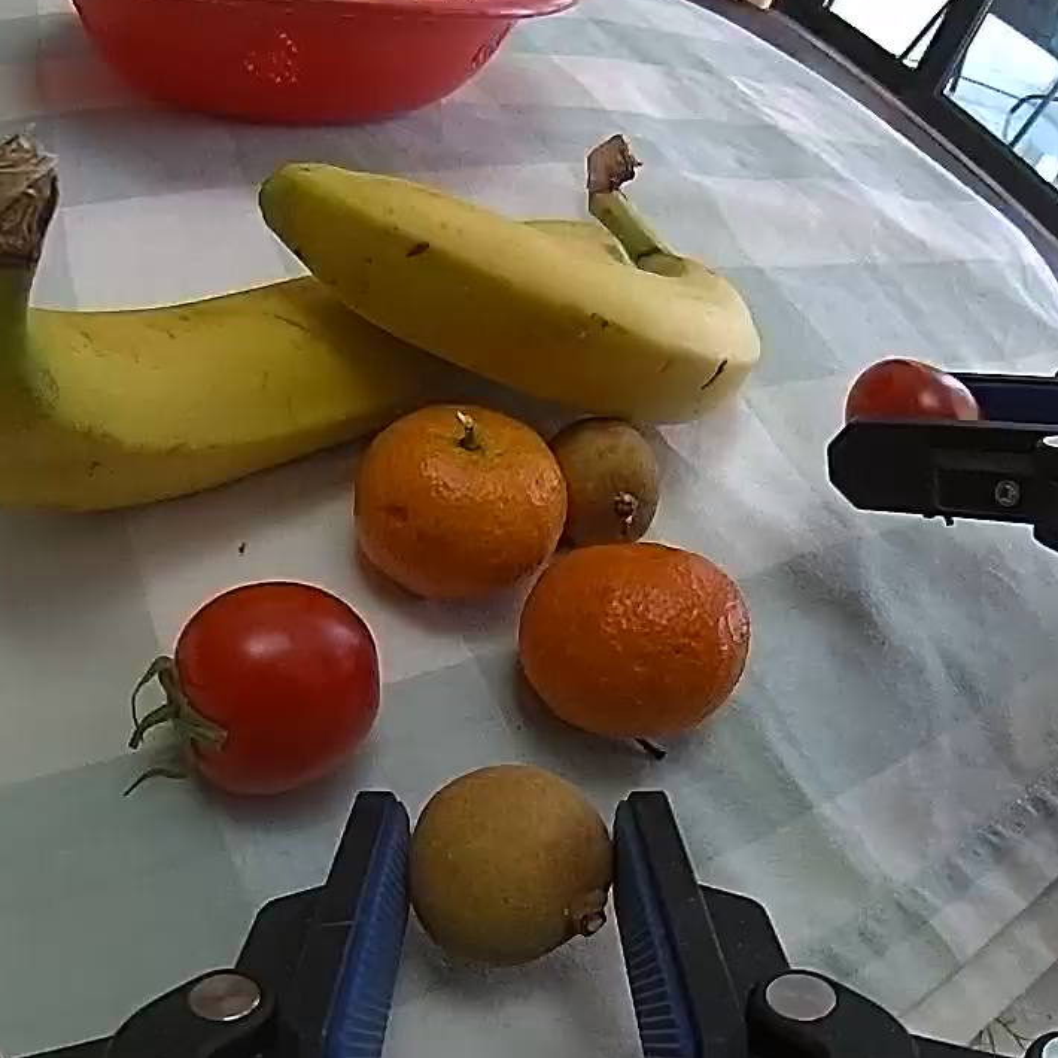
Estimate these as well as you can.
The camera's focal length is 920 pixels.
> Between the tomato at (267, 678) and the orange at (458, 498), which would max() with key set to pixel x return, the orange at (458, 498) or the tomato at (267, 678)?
The orange
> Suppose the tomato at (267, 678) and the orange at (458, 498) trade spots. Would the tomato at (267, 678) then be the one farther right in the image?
Yes
